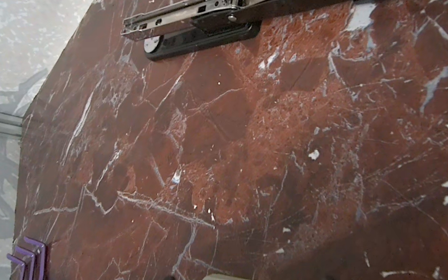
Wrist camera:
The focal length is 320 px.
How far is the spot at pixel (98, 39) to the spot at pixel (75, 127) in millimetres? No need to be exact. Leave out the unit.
117
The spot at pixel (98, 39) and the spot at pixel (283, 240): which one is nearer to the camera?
spot at pixel (283, 240)
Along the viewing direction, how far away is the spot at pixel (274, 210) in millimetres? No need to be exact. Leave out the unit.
190
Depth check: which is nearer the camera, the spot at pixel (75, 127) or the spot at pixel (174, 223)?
spot at pixel (174, 223)
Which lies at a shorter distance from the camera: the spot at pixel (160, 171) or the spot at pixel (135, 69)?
spot at pixel (160, 171)
